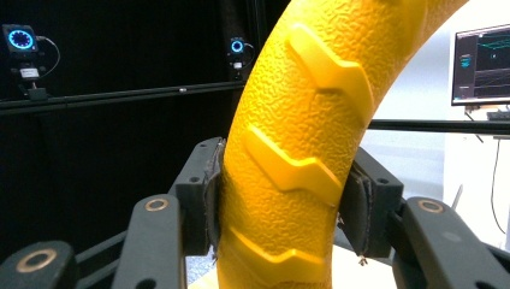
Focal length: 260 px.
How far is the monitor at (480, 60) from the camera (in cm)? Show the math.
True size ≈ 35.6 cm
Edge pixels: (480, 29), (480, 104)
Size in the image = 104 − 29 = 75 px
Depth = focal length × true size / size in the image = 260 × 35.6 / 75 = 123.4 cm
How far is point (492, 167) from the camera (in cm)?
183.4
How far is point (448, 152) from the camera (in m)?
1.46
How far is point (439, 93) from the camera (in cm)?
141.1
